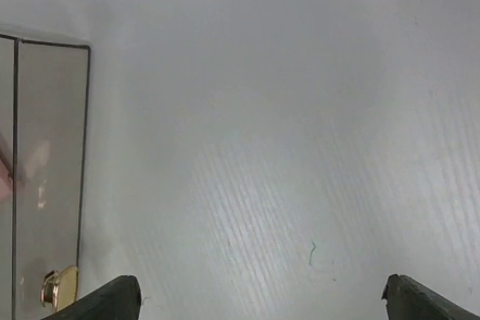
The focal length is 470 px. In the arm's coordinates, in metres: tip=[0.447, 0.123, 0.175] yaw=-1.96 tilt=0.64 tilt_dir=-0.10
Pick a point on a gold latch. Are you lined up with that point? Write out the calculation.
Gold latch: at (62, 281)
Where the gripper would land if lowered straight down: (316, 188)
Gap right in the picture ≈ -0.166 m
Gap up in the picture ≈ -0.063 m
Picture right, in the arm's axes = (cos(yaw), sin(yaw)) = (cos(-1.96), sin(-1.96)) = (-0.379, -0.925)
Picture up, in the arm's axes = (-sin(yaw), cos(yaw)) = (0.925, -0.379)
Move = gap right × picture right + gap up × picture up = -0.166 × (-0.379, -0.925) + (-0.063) × (0.925, -0.379) = (0.005, 0.177) m
Goal = tip + move = (0.447, 0.123) + (0.005, 0.177) = (0.452, 0.300) m
Length of the move = √(0.005² + 0.177²) = 0.177 m
Lined up (within 0.02 m)? 0.177 ≥ 0.02, so no
